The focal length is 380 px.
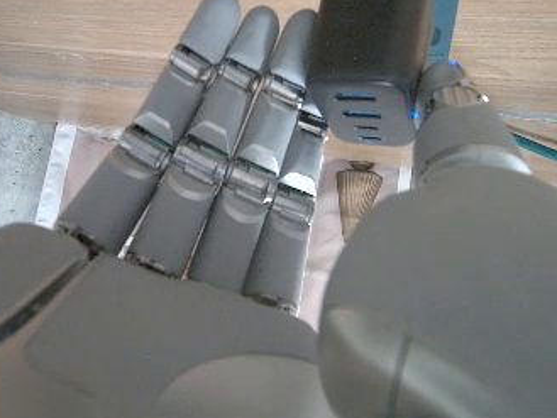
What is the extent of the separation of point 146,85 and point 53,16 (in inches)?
5.78

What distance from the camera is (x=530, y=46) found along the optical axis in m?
0.275

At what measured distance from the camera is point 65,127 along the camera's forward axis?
0.747 meters

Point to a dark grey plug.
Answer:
(378, 41)

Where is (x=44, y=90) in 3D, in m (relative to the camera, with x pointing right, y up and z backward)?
(-0.360, 0.168, -0.533)

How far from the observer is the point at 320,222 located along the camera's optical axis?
0.675 m

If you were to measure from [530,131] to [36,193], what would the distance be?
3.056 ft

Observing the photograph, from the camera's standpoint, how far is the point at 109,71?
42.1cm

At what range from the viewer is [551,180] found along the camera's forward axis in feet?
1.957

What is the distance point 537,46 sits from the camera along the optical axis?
27.4cm

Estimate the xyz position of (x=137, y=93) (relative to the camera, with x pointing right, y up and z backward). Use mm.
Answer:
(-194, 146, -489)

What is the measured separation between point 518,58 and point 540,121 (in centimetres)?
13.6

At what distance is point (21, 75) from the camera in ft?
1.566

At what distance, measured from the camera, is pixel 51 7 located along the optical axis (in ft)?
0.971

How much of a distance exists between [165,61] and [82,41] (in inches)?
3.26
